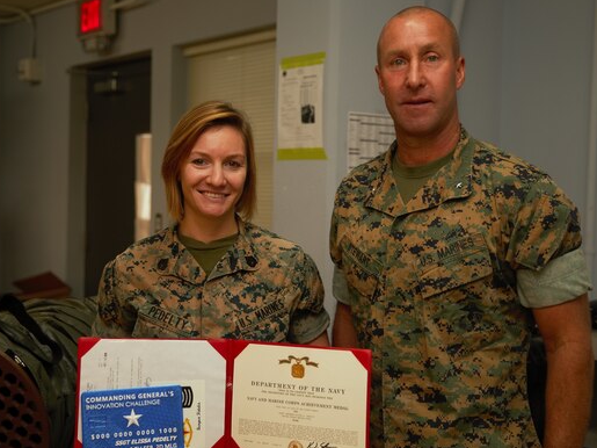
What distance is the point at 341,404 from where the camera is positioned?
4.40 ft

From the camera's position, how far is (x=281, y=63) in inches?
98.0

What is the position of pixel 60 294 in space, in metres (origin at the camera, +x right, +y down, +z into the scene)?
(-1.27, 0.38, 4.03)

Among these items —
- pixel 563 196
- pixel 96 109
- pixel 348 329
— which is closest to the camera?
pixel 563 196

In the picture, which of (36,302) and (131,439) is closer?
(131,439)

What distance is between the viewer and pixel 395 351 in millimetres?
1419

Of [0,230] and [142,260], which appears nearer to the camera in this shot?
[142,260]

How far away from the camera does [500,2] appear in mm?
2801

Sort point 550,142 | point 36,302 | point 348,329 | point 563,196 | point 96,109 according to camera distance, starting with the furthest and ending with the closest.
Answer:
point 96,109 → point 550,142 → point 36,302 → point 348,329 → point 563,196

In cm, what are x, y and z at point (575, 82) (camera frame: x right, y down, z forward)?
(95, -48, 263)

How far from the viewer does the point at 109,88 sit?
4.35m

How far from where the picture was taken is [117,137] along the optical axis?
171 inches

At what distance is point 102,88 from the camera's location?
14.5 ft

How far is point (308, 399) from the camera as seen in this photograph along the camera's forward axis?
4.45 feet

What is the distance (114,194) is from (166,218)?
0.70 m

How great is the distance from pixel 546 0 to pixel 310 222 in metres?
1.19

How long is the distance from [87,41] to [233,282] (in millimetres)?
3181

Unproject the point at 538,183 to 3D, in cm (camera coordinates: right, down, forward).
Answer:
(42, -7, 133)

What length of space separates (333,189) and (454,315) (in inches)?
39.6

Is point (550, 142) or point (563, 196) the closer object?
point (563, 196)

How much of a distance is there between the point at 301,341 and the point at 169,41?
2613mm

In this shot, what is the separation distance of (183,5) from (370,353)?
2.77 metres

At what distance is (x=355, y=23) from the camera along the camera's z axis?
2.33 metres
